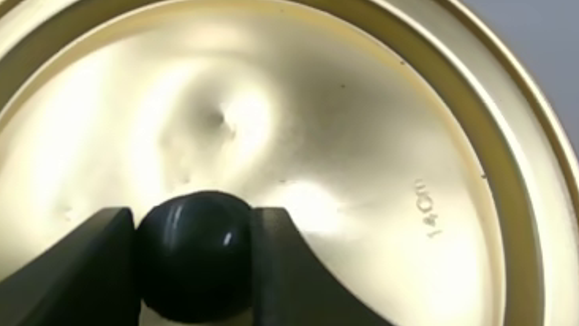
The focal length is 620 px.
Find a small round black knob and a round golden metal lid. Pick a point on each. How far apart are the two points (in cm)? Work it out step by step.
Small round black knob: pixel (193, 244), depth ≈ 11.9 cm
Round golden metal lid: pixel (268, 62), depth ≈ 15.2 cm
Offset across the image ≈ 3.9 cm
Depth offset = 15.2 - 11.9 = 3.3 cm
Total distance = √(offset across the image² + depth offset²) = √(3.9² + 3.3²) = 5.1 cm
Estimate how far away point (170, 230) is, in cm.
12.1
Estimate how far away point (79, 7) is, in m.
0.15
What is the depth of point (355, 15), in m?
0.15
